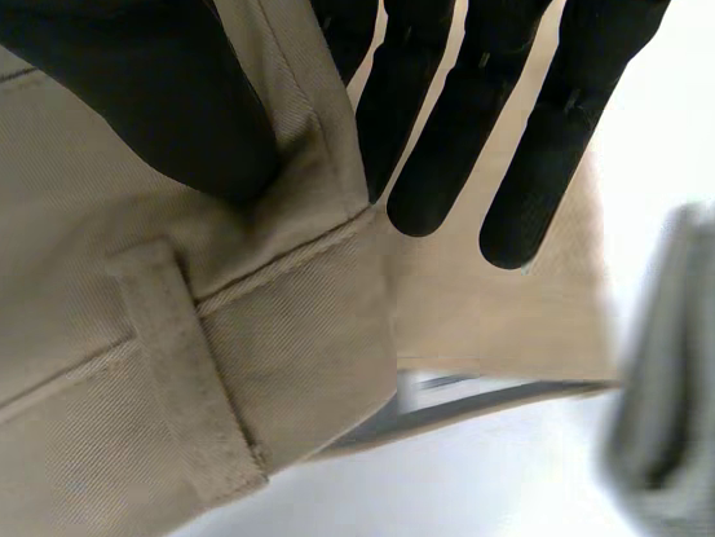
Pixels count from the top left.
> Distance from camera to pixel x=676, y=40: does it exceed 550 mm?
no
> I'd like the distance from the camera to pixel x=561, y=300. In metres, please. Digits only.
0.283
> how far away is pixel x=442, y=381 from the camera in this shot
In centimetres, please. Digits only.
26.0
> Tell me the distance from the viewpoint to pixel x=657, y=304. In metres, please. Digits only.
0.307
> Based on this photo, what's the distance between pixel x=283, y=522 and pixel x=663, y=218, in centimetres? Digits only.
28.4
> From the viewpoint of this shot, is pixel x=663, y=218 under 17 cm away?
no
